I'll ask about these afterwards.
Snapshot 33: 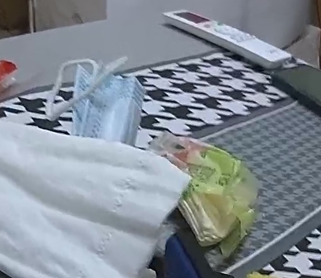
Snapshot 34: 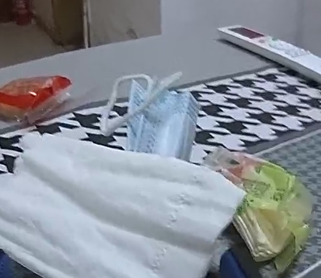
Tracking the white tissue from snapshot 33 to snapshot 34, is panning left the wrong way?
yes
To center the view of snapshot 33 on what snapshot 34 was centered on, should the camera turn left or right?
left
